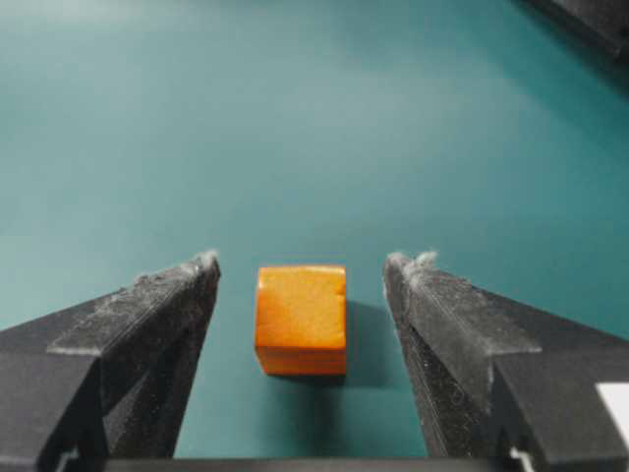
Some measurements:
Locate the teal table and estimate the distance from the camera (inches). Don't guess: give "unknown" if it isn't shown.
(314, 119), 8.9 inches
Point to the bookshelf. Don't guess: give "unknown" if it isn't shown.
unknown
